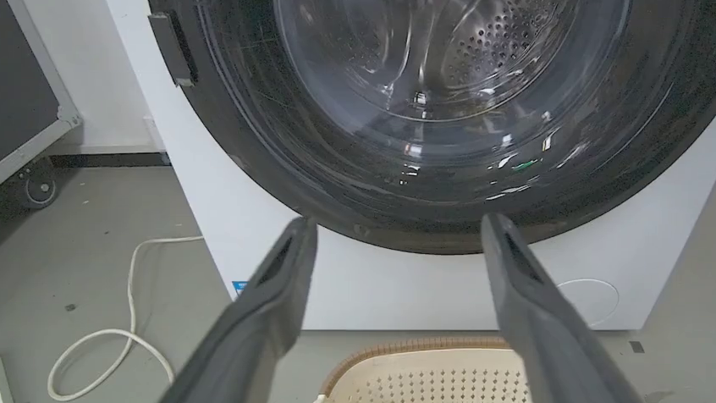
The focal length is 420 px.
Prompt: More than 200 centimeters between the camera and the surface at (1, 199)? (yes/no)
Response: no

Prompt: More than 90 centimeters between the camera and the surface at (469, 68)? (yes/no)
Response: no

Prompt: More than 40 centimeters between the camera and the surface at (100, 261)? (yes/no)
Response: yes

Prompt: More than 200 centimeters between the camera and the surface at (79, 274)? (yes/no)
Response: no

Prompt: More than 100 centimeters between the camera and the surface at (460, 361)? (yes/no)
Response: no

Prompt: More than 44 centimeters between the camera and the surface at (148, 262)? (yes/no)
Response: yes

